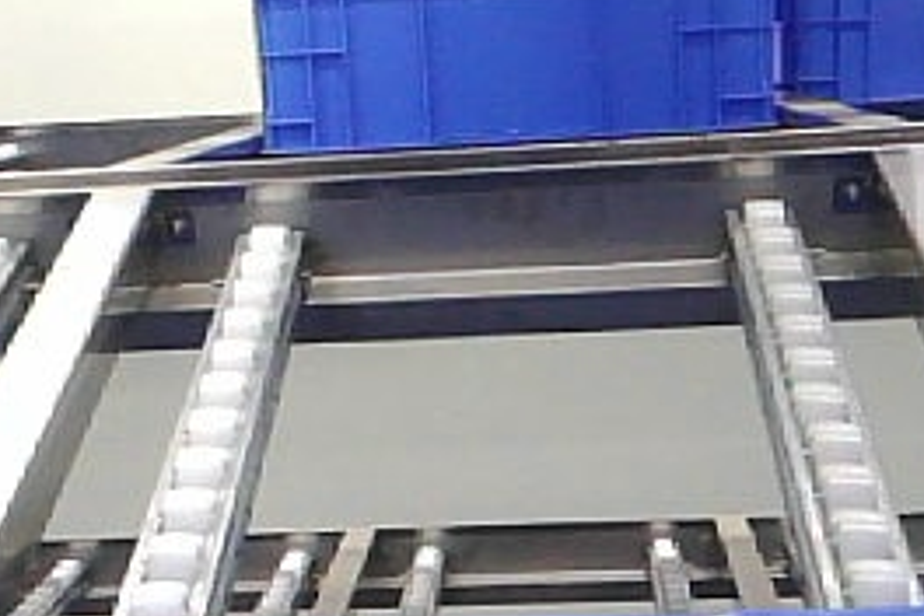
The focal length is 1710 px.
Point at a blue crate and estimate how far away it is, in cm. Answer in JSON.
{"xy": [596, 33], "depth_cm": 130.4}
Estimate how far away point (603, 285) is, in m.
0.994
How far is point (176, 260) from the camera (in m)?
1.023
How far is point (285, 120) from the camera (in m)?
1.337
